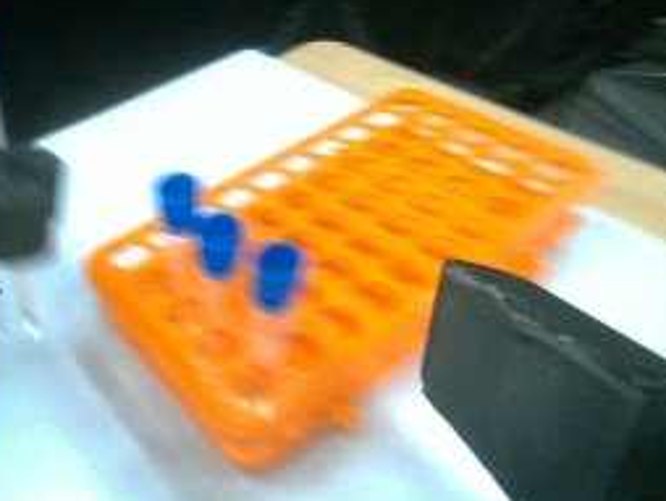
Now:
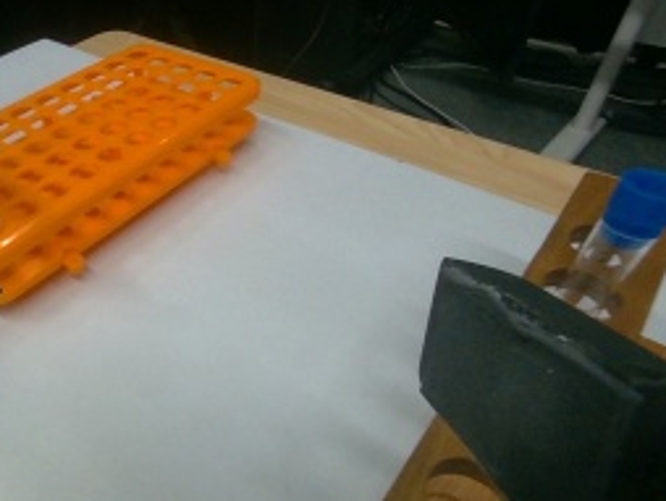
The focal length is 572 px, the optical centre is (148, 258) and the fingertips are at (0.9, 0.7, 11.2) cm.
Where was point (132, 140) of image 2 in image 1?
[434, 249]
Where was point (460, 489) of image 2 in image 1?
out of view
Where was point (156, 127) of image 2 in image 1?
[463, 231]
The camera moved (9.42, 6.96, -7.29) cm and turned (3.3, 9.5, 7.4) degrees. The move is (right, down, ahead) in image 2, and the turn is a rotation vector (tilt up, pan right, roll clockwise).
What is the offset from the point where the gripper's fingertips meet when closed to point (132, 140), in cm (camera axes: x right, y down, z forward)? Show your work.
Match in image 1: (434, 249)
Lens distortion: small
Corrected for the turn = (434, 249) rotated by (-3.3, -9.5, -7.4) degrees = (322, 253)
Disparity in x = 322 - 132 = 190 px
Pixels from centre = 322 - 148 = 174 px
Depth = (focal length * move right - pixels from centre * move ahead) / disparity = (572 * 9.42 - 174 * (-7.29)) / 190 = (5388.24 - (-1268.46)) / 190 = 6656.7 / 190 = 35.0 cm
Right of the camera = (x - centre x) * depth / focal length = (132 - 148) * 35.0 / 572 = -1.0 cm
Down from the camera = (y - centre y) * depth / focal length = (140 - 258) * 35.0 / 572 = -7.2 cm
Offset = (right, down, depth) - fingertips = (-1.0, -7.2, 35.0) - (0.9, 0.7, 11.2) = (-1.9, -7.9, 23.8) cm
Between the fingers? no
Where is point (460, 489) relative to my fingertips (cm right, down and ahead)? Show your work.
Match in image 1: out of view, so can't triangulate
Estimated depth ~ 18.4 cm
Right of the camera = (x - centre x) * depth / focal length = (460 - 148) * 18.4 / 572 = 10.0 cm
Down from the camera = (y - centre y) * depth / focal length = (489 - 258) * 18.4 / 572 = 7.4 cm
Offset = (right, down, depth) - fingertips = (10.0, 7.4, 18.4) - (0.9, 0.7, 11.2) = (9.1, 6.7, 7.2) cm
Between the fingers? no
